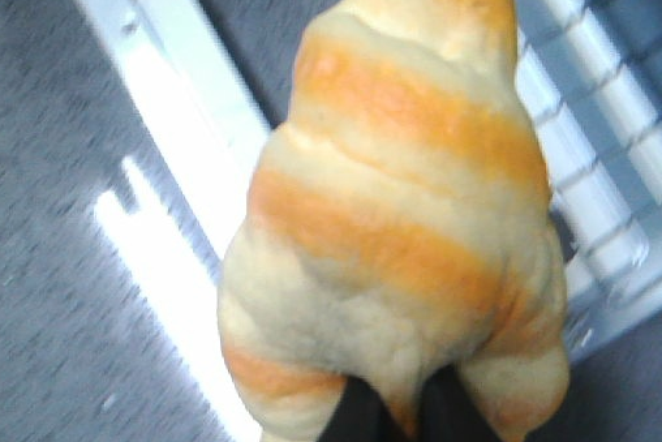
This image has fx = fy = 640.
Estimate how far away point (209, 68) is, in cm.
26.7
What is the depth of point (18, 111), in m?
0.284
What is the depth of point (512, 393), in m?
0.129
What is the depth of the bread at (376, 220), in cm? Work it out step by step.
True span: about 8.0 cm
Opposite edges: (336, 4), (415, 425)
Span in the image = sqrt((415 - 336)^2 + (425 - 4)^2) = 428 px
Depth = focal length * true span / span in the image = 640 * 8.0 / 428 = 12.0 cm
